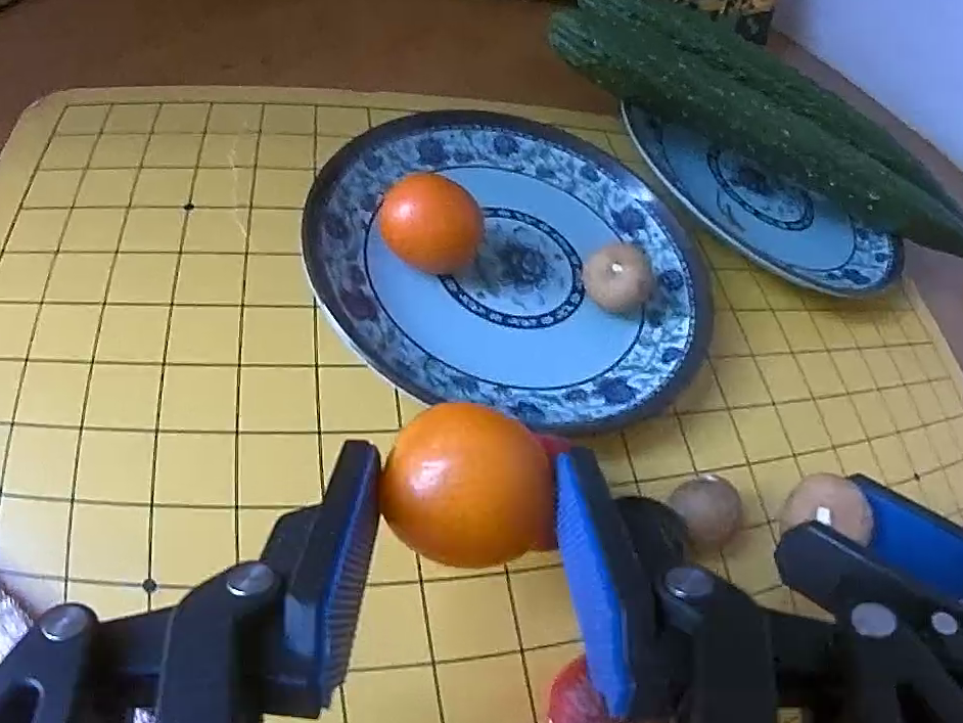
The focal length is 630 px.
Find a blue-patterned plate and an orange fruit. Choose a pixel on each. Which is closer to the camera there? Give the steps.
Blue-patterned plate: at (513, 336), depth ~ 20.3 cm
Orange fruit: at (467, 489), depth ~ 10.9 cm
Comparison: 10.9 < 20.3
Answer: orange fruit
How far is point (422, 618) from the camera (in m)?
0.145
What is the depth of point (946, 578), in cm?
11.8
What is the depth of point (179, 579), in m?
0.136
